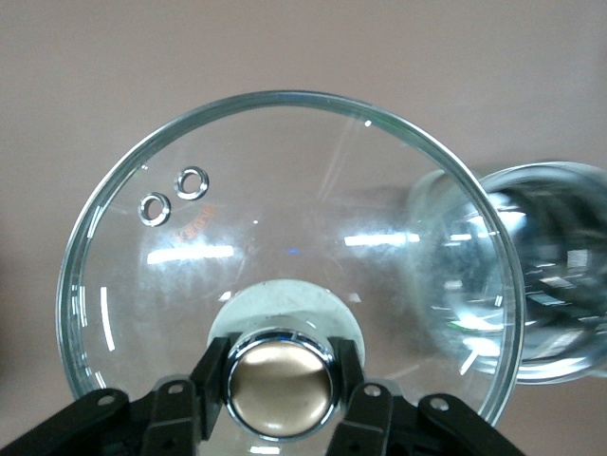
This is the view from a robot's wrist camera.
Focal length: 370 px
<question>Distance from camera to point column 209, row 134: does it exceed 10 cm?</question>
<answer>Yes</answer>
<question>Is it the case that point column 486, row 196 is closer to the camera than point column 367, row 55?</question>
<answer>Yes</answer>
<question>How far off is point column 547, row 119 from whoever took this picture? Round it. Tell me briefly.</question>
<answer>Roughly 49 cm from the viewpoint.</answer>
